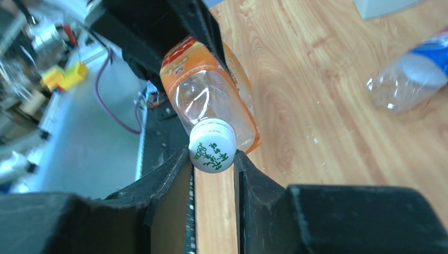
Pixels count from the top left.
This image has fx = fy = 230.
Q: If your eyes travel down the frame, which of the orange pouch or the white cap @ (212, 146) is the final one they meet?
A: the white cap
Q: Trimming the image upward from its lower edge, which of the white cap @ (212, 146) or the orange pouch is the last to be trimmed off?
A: the orange pouch
